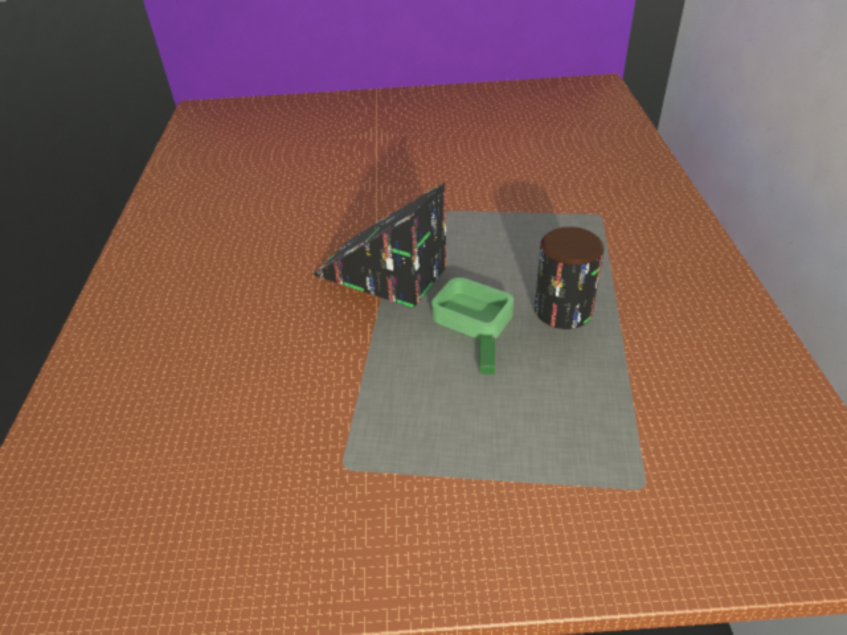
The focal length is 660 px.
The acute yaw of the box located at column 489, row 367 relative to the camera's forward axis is 6 deg.
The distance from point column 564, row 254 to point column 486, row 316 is 0.138 m.
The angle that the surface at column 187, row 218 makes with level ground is 0 deg.
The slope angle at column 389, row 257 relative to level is 90 deg.
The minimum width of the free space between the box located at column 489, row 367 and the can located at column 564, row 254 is 0.071 m.
